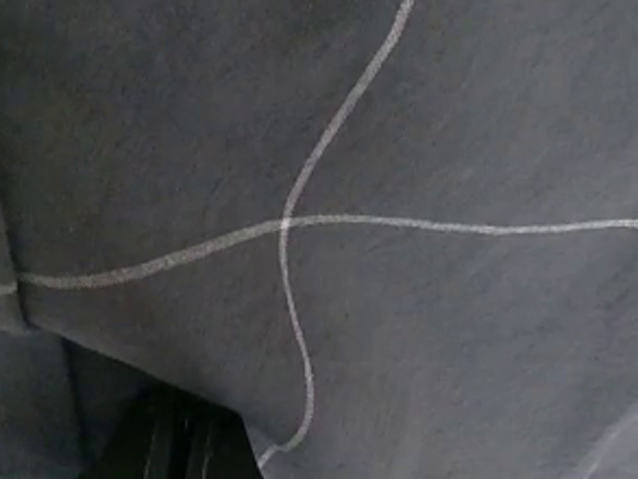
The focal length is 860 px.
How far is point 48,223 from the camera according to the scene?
0.10 m

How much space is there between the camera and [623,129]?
5.01 inches

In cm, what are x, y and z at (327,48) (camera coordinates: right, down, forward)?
(0.1, -2.2, 10.1)

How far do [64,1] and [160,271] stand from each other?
37 mm

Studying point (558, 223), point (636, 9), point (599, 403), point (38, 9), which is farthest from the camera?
point (599, 403)

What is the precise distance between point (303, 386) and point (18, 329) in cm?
5.1

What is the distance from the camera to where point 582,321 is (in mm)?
157

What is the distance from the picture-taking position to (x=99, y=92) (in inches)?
3.71

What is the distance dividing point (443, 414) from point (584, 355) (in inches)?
1.11

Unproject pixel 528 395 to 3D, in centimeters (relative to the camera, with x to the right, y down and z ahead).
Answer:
(4.0, 3.0, 16.8)

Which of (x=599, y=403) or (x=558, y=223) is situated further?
(x=599, y=403)

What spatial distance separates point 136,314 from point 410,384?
2.33 inches

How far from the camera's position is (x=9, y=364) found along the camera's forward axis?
0.11m

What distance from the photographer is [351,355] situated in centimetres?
14.1

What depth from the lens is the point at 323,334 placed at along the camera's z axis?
13.4 cm

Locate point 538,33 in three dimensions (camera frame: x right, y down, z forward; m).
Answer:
(0.026, -0.025, 0.110)

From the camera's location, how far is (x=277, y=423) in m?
0.14

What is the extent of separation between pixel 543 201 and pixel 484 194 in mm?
11

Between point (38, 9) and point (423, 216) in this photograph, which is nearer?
point (38, 9)

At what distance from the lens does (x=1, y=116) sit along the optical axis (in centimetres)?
9.1

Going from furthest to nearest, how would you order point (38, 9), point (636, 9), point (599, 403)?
point (599, 403)
point (636, 9)
point (38, 9)

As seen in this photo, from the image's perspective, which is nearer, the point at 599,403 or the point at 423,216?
the point at 423,216

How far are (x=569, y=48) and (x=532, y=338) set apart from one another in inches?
2.37
